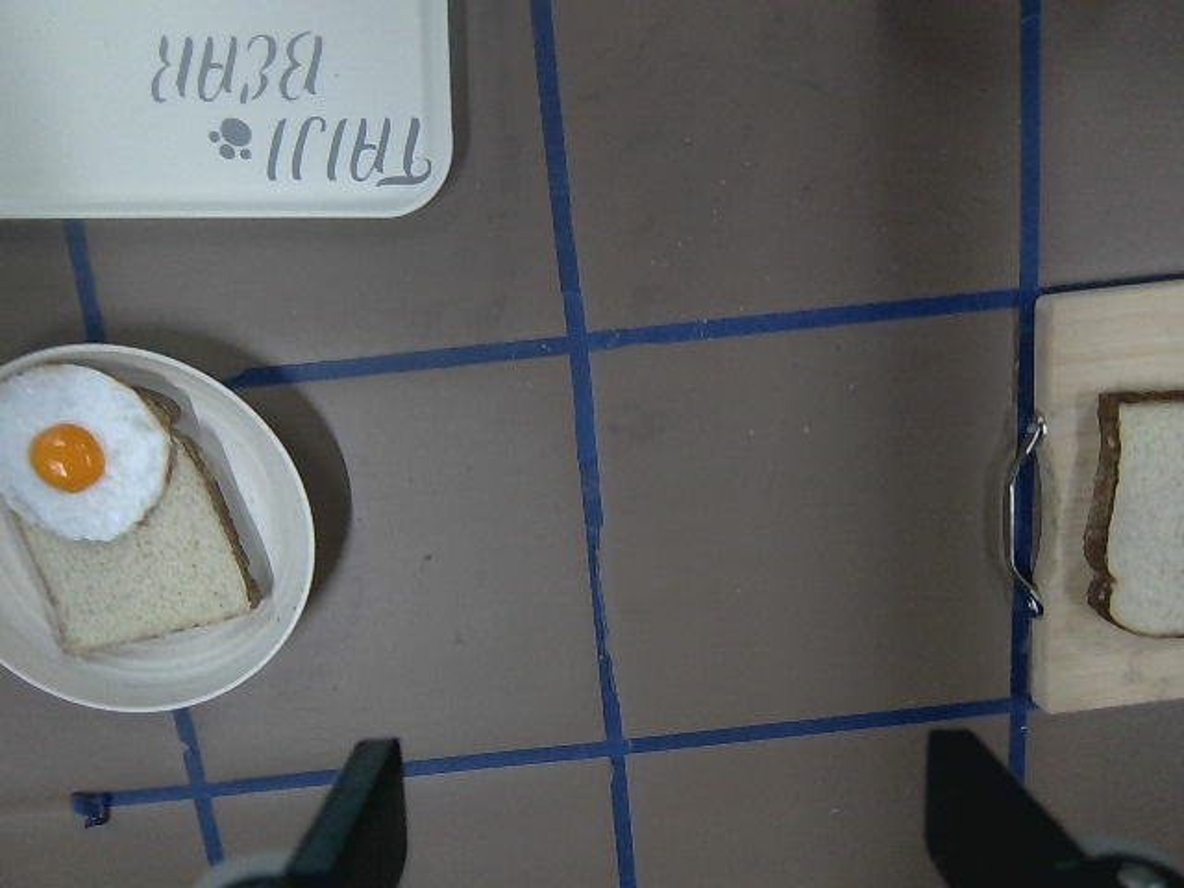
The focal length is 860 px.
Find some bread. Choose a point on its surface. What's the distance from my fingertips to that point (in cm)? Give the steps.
Where the fingertips would meet: pixel (658, 753), depth ≈ 16.0 cm
Bread: pixel (1136, 513), depth ≈ 44.7 cm
Forward = object depth − fingertip depth = 44.7 − 16.0 = 28.7 cm
Right of the fingertips ≈ 27.0 cm
Down from the fingertips ≈ -2.1 cm
Straight-line distance = √(forward² + right² + down²) = √(28.7² + 27.0² + (-2.1)²) = 39.5 cm
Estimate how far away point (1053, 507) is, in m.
0.46
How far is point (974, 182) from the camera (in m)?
0.43
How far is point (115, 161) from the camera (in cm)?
42.0
